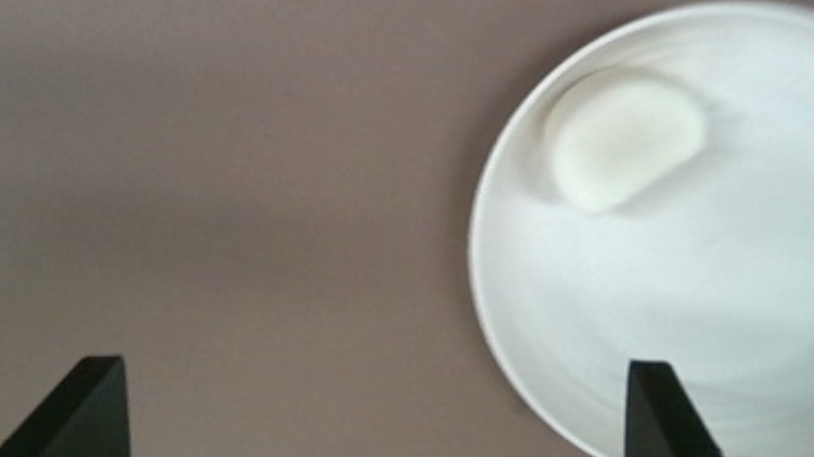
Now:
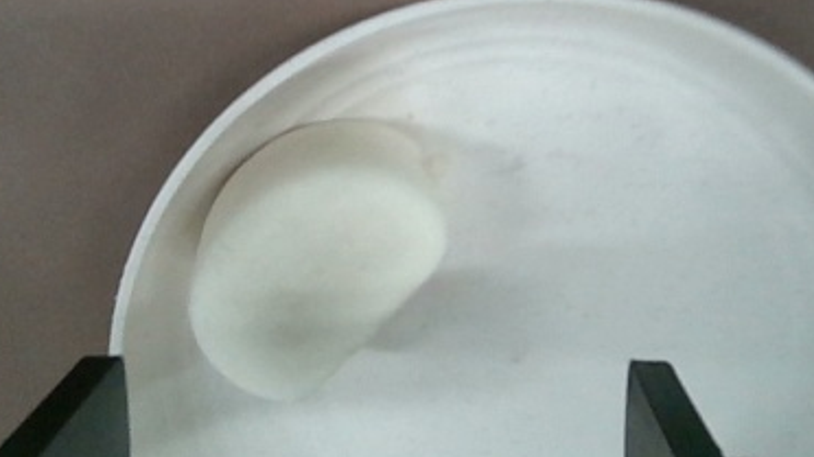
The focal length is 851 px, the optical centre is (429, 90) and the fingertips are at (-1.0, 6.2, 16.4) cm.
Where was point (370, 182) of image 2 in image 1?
[669, 94]
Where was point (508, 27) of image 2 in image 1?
[754, 31]
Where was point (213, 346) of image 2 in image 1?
[560, 165]
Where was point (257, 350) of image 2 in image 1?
[585, 175]
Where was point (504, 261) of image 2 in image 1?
[720, 175]
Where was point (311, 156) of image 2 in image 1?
[633, 76]
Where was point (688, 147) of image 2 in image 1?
out of view
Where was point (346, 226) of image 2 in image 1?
[653, 114]
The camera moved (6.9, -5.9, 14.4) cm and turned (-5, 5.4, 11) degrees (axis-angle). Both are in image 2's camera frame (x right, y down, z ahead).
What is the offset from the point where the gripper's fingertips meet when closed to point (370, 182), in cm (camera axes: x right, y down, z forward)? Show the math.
Same point in image 1: (669, 94)
Lens distortion: small
Without the rotation = (669, 94) rotated by (5, -5.4, -11) degrees = (575, -17)
Shift in x = 575 − 370 = 205 px
Pixels from centre = 575 − 429 = 146 px
Depth = (focal length × move right − pixels from centre × move ahead) ÷ shift = (851 × 6.9 − 146 × 14.4) ÷ 205 = (5871.9 − 2102.4) ÷ 205 = 3769.5 ÷ 205 = 18.4 cm
Right of the camera = (x − centre x) × depth ÷ focal length = (370 − 429) × 18.4 ÷ 851 = -1.3 cm
Down from the camera = (y − centre y) × depth ÷ focal length = (182 − 90) × 18.4 ÷ 851 = 2.0 cm
Offset = (right, down, depth) − fingertips = (-1.3, 2.0, 18.4) − (-1.0, 6.2, 16.4) = (-0.3, -4.2, 2.0) cm
Would the fingertips close on that exact spot? no
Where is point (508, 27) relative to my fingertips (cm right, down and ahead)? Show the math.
Same point in image 1: (754, 31)
Lens distortion: small
Without the rotation = (754, 31) rotated by (5, -5.4, -11) degrees = (645, -94)
Shift in x = 645 − 508 = 137 px
Pixels from centre = 645 − 429 = 216 px
Depth = (focal length × move right − pixels from centre × move ahead) ÷ shift = (851 × 6.9 − 216 × 14.4) ÷ 137 = (5871.9 − 3110.4) ÷ 137 = 2761.5 ÷ 137 = 20.2 cm
Right of the camera = (x − centre x) × depth ÷ focal length = (508 − 429) × 20.2 ÷ 851 = 1.9 cm
Down from the camera = (y − centre y) × depth ÷ focal length = (27 − 90) × 20.2 ÷ 851 = -1.5 cm
Offset = (right, down, depth) − fingertips = (1.9, -1.5, 20.2) − (-1.0, 6.2, 16.4) = (2.9, -7.7, 3.8) cm
Would the fingertips close on that exact spot? no
